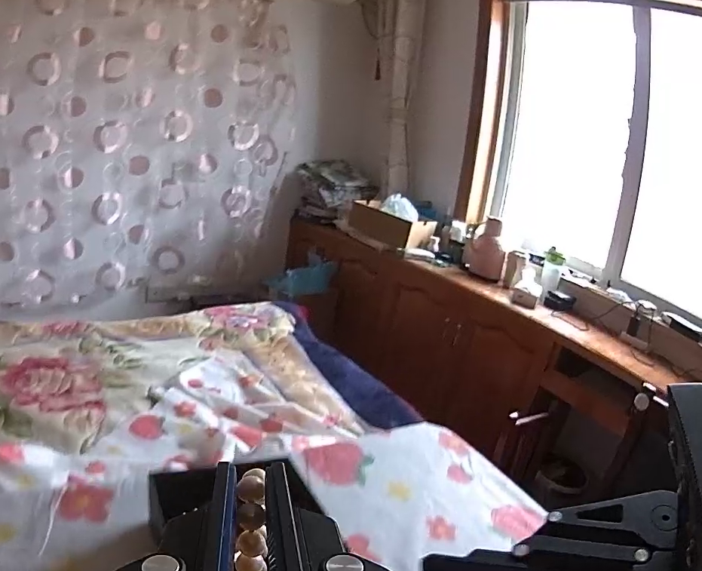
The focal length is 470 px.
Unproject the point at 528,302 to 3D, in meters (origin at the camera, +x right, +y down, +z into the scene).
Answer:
(0.633, 0.041, 1.569)

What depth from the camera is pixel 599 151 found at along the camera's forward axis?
173.7cm

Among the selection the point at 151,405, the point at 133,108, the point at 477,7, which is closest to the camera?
the point at 151,405

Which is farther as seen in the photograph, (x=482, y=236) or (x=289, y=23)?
(x=289, y=23)

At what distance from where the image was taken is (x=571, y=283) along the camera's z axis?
1.70 m

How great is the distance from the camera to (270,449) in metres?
0.78

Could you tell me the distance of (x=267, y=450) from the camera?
0.78 m

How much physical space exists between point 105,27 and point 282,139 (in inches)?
40.57

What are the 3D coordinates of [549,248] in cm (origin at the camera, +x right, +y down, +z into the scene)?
(79.4, -16.8, 173.1)

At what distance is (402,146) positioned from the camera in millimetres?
2278

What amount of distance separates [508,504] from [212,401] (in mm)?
738

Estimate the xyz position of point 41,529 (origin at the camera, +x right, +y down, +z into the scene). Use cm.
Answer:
(-25.3, 20.0, 28.3)

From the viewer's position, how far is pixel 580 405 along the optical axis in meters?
1.29

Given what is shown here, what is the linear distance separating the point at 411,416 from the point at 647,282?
1197 millimetres

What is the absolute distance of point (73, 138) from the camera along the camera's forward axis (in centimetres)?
164.4

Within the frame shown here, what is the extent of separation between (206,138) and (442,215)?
116.3 centimetres

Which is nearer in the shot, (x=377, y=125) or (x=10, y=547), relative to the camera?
(x=10, y=547)

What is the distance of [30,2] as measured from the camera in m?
1.33

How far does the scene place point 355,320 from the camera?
2091 mm

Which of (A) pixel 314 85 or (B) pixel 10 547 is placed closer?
(B) pixel 10 547

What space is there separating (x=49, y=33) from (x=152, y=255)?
3.821ft

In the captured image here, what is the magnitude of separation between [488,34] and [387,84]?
601mm

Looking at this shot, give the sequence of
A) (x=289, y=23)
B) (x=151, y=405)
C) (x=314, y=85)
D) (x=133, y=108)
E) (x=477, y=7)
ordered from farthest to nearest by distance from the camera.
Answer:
(x=314, y=85), (x=289, y=23), (x=477, y=7), (x=133, y=108), (x=151, y=405)
